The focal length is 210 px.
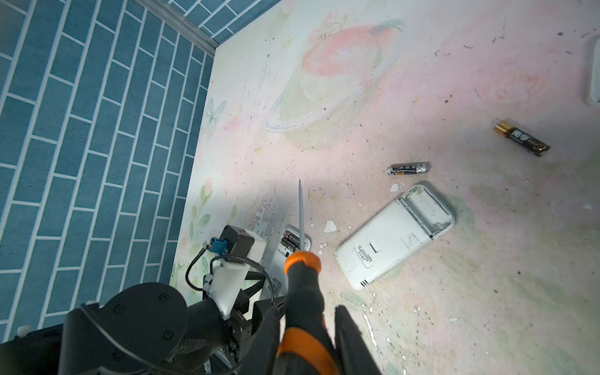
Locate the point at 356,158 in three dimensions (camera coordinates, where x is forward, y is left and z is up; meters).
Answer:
(0.299, -0.073, 0.050)

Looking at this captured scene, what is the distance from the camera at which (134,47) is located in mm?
546

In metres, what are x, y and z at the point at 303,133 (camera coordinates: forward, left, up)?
(0.370, 0.002, 0.103)

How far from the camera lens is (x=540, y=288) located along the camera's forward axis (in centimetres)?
17.6

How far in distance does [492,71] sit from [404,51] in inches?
4.17

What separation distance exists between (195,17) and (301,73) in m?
0.46

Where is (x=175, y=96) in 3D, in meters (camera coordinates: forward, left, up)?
(0.626, 0.384, 0.276)

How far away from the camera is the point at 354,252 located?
0.858ft

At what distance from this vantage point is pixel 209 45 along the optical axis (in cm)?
67.1

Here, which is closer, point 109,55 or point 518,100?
point 518,100

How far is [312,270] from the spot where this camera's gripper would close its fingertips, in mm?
20

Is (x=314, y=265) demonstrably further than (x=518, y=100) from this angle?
No

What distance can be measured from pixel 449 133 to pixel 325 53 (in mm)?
248

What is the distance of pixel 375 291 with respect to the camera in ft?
0.84

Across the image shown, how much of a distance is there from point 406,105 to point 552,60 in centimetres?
12.4

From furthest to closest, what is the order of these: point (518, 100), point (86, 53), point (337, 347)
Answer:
point (86, 53)
point (518, 100)
point (337, 347)

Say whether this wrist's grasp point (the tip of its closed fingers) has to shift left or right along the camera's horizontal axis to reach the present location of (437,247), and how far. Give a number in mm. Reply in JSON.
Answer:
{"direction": "right", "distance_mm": 141}

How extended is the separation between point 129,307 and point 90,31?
25.88 inches

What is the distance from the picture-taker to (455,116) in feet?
0.77

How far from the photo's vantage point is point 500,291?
190 mm

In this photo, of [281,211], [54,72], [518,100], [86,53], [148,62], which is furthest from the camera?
[148,62]

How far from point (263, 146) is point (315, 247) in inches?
8.83

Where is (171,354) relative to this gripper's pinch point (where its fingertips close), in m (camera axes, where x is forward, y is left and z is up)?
(0.046, 0.088, -0.047)

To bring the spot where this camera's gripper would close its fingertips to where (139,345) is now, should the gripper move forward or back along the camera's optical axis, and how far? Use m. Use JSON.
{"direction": "forward", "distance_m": 0.039}

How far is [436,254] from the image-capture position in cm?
22.3

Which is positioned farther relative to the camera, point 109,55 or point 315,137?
point 109,55

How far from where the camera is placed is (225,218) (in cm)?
47.0
